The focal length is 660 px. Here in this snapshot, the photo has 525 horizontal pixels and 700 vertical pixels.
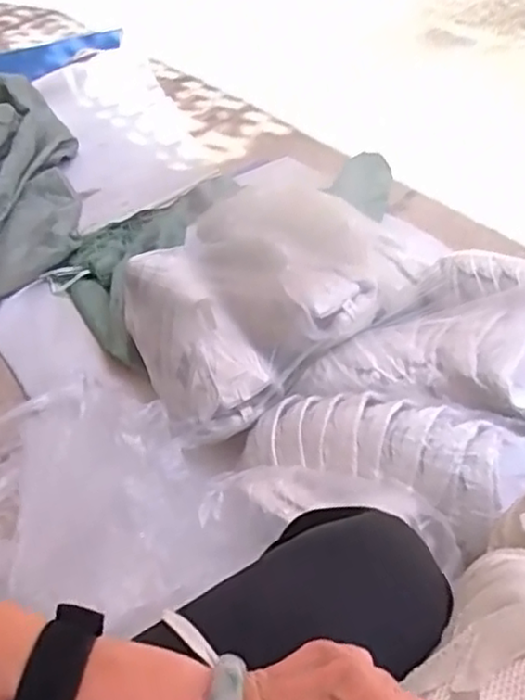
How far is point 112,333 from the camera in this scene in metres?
1.08

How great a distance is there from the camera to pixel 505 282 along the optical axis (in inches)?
36.62

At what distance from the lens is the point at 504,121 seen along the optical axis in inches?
75.70

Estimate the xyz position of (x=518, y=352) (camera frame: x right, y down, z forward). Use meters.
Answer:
(0.322, 0.002, 0.838)

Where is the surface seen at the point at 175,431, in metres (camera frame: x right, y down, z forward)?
(-0.117, 0.108, 0.896)

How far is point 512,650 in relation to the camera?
35.3 cm

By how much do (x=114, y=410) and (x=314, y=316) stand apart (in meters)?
0.30

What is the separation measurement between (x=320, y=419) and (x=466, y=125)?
154.4 centimetres

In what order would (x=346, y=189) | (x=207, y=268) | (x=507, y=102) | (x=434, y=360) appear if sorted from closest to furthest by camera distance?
(x=434, y=360), (x=207, y=268), (x=346, y=189), (x=507, y=102)

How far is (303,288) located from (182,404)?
0.748ft

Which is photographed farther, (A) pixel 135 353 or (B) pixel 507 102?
(B) pixel 507 102

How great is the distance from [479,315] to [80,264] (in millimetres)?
759

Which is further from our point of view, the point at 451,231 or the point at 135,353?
the point at 451,231

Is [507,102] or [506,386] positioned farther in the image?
[507,102]

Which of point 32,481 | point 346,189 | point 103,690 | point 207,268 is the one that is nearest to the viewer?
point 103,690

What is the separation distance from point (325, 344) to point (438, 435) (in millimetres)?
206

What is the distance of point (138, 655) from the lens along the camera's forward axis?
0.913 feet

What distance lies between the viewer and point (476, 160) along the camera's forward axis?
81.50 inches

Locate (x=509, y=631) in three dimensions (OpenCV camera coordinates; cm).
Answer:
(12.9, 14.7, 36.1)

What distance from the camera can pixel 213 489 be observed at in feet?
2.54

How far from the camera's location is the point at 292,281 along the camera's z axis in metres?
0.91

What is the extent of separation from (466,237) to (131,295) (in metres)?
0.67

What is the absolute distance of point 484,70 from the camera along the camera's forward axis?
6.050 ft
